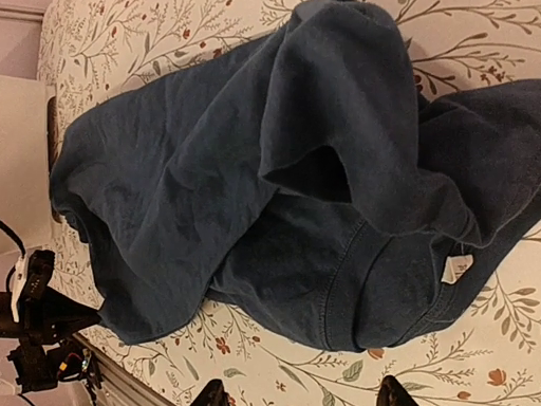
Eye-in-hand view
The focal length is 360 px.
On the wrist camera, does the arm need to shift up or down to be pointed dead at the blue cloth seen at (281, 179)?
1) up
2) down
1)
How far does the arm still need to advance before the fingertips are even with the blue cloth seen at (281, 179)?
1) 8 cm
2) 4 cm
1)
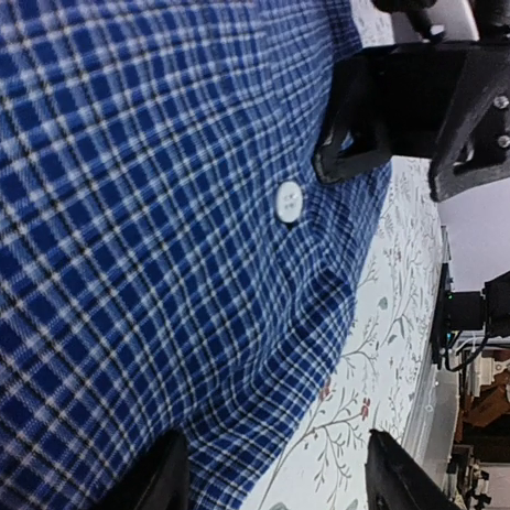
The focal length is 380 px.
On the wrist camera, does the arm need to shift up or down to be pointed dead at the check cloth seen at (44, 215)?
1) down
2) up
2)
